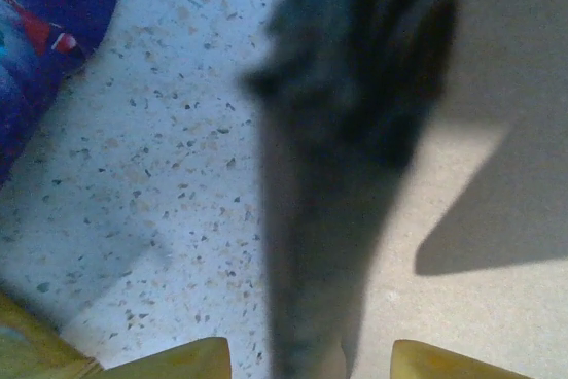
Question: Measuring sideways from the purple berry candy packet seen at (x=42, y=18), which edge of the frame, left or right, could a ruler reach in the shortest distance? Format: JSON
Answer: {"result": "left"}

Question: For the purple berry candy packet seen at (x=42, y=18) to come late in a sideways sweep across the picture, which side should the sweep start on, left or right? Format: JSON
Answer: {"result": "right"}

